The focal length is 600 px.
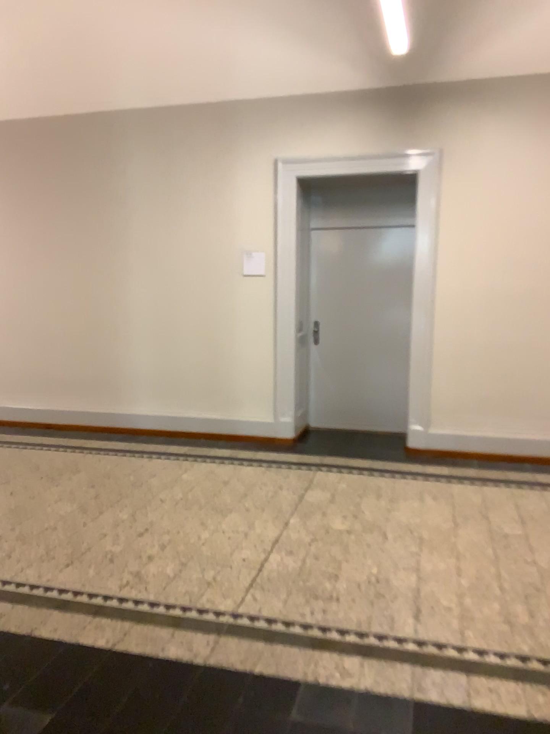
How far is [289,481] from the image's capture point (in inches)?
179

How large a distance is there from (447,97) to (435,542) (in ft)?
11.5

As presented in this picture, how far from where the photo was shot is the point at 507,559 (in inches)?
130

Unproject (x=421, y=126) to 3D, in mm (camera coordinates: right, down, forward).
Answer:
(1204, -1902, 4945)

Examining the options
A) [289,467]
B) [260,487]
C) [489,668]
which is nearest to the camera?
[489,668]

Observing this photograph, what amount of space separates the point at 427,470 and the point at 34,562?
2957 mm

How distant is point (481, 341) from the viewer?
4.93 metres

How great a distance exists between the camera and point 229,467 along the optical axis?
194 inches

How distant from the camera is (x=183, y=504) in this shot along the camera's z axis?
4059 millimetres

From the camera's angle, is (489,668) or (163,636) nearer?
(489,668)

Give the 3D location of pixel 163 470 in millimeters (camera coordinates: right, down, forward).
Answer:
(-879, 884, 4805)

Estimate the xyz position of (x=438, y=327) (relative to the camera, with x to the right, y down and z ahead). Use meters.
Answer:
(1.35, -0.26, 4.98)

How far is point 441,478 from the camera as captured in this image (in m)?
4.61

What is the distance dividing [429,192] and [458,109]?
689 millimetres

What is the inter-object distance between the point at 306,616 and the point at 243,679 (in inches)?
20.2

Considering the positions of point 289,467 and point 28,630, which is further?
point 289,467

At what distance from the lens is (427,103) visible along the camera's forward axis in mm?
4977

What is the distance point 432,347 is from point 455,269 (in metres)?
0.65

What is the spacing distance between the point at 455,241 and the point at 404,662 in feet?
11.2

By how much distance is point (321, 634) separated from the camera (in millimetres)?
2607

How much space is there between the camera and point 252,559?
10.8 feet

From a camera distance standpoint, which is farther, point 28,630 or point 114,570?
point 114,570

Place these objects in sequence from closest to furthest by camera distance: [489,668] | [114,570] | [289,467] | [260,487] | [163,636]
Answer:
1. [489,668]
2. [163,636]
3. [114,570]
4. [260,487]
5. [289,467]
